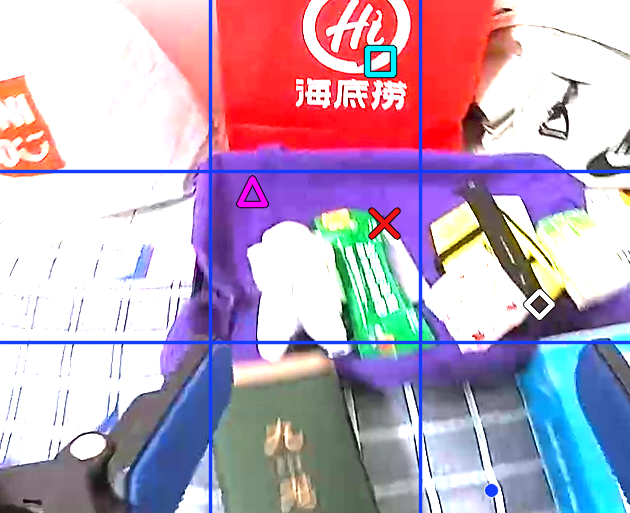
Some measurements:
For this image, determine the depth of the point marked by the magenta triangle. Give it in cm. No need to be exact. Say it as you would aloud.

forty-four centimetres

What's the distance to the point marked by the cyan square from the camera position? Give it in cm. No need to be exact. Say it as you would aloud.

thirty-nine centimetres

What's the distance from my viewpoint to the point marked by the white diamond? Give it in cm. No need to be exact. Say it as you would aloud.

thirty-three centimetres

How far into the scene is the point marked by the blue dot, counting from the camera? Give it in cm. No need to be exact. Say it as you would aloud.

twenty-nine centimetres

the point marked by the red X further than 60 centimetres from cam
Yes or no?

no

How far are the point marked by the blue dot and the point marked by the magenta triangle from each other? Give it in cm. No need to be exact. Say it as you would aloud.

thirty-one centimetres

